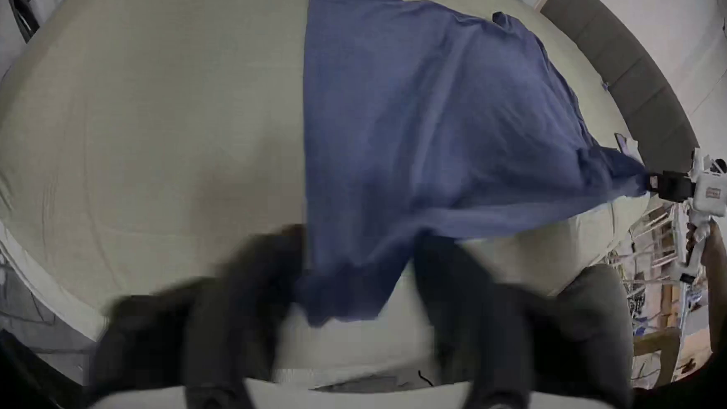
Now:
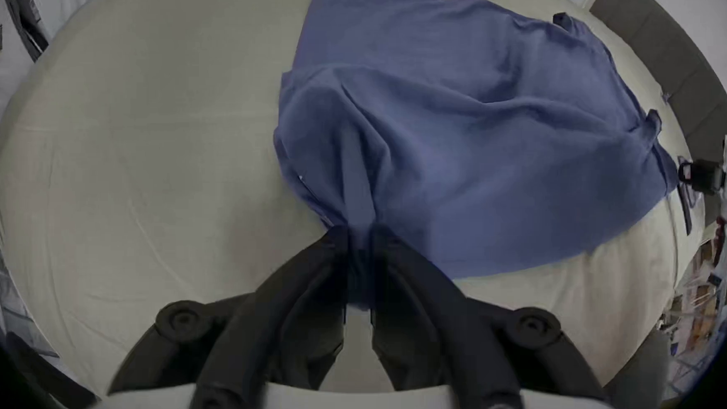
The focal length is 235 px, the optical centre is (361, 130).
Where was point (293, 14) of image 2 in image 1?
[301, 6]
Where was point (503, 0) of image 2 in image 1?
[455, 1]
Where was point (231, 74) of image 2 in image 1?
[265, 43]
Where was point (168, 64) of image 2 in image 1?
[208, 35]
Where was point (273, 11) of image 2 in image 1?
[285, 3]
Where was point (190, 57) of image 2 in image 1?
[227, 31]
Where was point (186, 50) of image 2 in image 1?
[221, 25]
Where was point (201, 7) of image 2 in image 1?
out of view
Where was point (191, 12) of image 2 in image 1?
out of view
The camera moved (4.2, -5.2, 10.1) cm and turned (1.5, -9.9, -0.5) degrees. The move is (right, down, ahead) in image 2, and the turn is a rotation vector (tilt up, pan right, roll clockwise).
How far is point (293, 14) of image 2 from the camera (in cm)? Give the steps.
In image 1: (301, 6)
Lens distortion: too large to triangulate
Depth ≈ 23.5 cm
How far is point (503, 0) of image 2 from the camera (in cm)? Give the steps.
In image 1: (455, 1)
Lens distortion: too large to triangulate
Depth ≈ 37.7 cm
